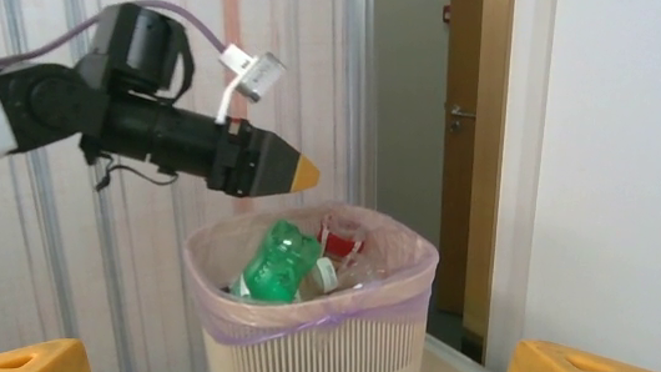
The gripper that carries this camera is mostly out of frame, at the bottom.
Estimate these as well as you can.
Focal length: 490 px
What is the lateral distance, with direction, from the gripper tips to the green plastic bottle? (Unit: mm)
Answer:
left 12 mm
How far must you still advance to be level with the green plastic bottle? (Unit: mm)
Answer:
367 mm
